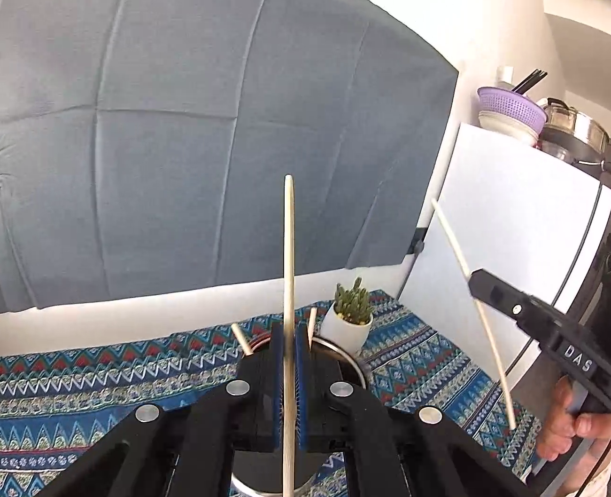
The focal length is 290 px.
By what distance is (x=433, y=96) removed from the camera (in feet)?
2.01

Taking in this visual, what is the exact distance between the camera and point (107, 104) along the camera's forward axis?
27.6 centimetres

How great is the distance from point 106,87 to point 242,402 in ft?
1.29

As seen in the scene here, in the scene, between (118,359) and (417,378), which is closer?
(118,359)

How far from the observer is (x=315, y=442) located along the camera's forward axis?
0.205 ft

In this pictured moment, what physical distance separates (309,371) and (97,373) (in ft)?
1.18

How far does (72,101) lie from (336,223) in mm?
537

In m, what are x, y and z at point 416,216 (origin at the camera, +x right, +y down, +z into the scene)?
(0.324, -0.095, 0.801)

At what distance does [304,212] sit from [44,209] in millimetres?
452

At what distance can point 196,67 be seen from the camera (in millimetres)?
322

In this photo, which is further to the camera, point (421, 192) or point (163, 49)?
point (421, 192)

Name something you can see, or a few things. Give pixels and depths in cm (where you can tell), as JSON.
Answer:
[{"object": "long pale wooden chopstick", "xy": [288, 283]}, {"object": "white pot", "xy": [348, 316], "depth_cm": 44.0}, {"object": "blue patterned tablecloth", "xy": [29, 400]}, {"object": "grey cloth backdrop", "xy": [146, 141], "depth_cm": 33.3}]

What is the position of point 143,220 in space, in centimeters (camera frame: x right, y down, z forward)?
(-23.9, -4.4, 38.3)

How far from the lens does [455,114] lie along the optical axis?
700mm

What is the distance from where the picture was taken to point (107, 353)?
31.6cm

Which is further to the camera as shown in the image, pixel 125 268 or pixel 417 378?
pixel 417 378

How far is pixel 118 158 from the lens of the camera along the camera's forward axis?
31.9 centimetres

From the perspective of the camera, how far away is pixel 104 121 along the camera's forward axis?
284 mm
